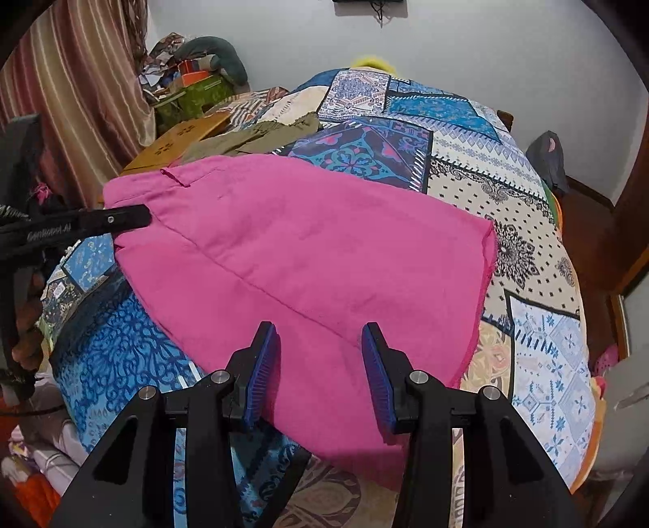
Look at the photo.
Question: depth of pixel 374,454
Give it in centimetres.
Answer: The image puts pixel 374,454 at a depth of 8.7 cm.

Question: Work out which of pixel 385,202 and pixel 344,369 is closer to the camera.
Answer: Checking pixel 385,202 against pixel 344,369, the one with less depth is pixel 344,369.

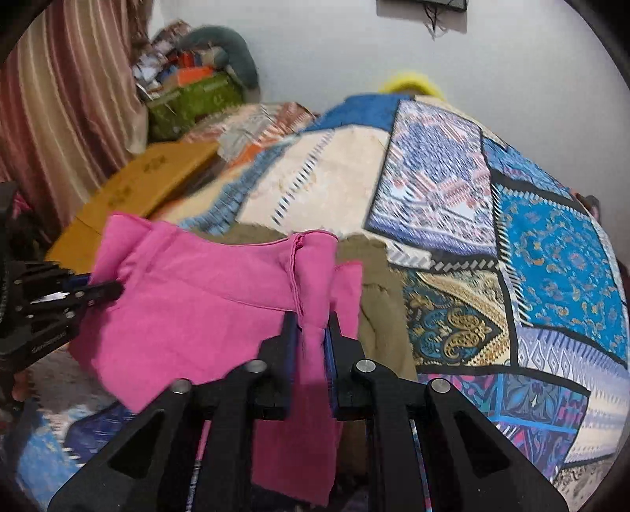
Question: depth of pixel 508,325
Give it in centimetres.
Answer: The image puts pixel 508,325 at a depth of 13.1 cm.

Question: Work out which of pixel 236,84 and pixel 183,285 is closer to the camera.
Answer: Checking pixel 236,84 against pixel 183,285, the one with less depth is pixel 183,285.

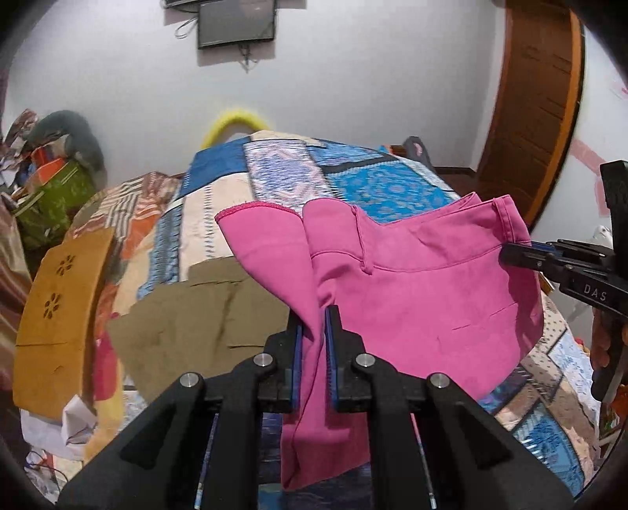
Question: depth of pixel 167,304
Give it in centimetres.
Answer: The image puts pixel 167,304 at a depth of 29.1 cm.

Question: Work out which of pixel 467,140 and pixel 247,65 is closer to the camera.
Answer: Checking pixel 467,140 against pixel 247,65, the one with less depth is pixel 247,65.

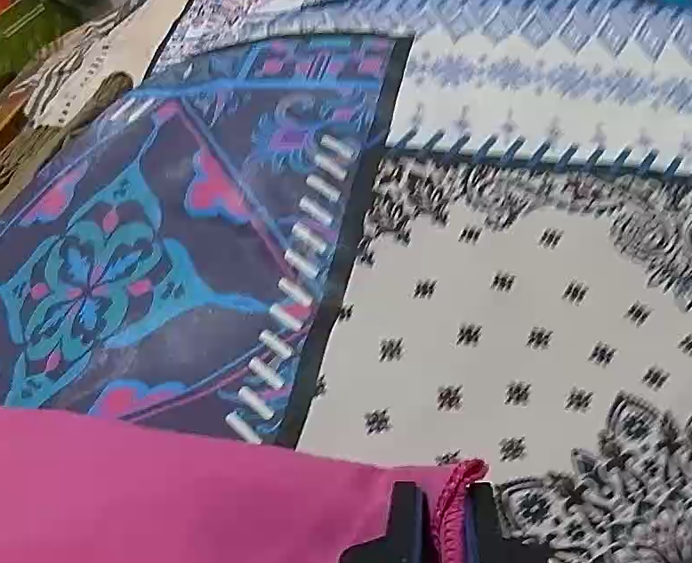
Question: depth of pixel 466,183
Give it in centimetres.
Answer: The image puts pixel 466,183 at a depth of 19.2 cm.

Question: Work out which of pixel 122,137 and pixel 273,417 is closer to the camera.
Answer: Checking pixel 122,137 against pixel 273,417, the one with less depth is pixel 273,417.

